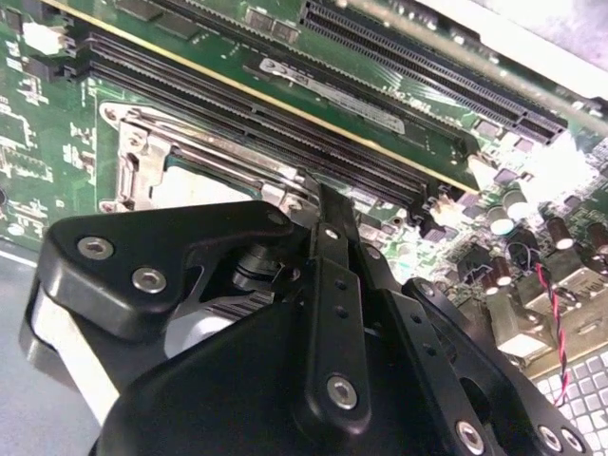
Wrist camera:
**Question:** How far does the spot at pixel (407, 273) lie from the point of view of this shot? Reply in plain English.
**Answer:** 18.7 centimetres or so.

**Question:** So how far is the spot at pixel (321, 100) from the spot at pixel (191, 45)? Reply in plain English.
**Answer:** Looks like 4.0 centimetres.

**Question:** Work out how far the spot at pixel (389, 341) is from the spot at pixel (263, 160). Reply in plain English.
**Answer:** Roughly 9.1 centimetres in a straight line.

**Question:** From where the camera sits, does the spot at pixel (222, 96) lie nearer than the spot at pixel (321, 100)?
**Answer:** no

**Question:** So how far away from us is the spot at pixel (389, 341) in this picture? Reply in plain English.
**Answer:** 9.1 centimetres, roughly.

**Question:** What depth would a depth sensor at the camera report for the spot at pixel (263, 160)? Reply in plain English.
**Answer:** Depth: 15.3 centimetres.

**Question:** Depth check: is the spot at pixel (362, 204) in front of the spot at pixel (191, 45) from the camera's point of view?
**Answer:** no

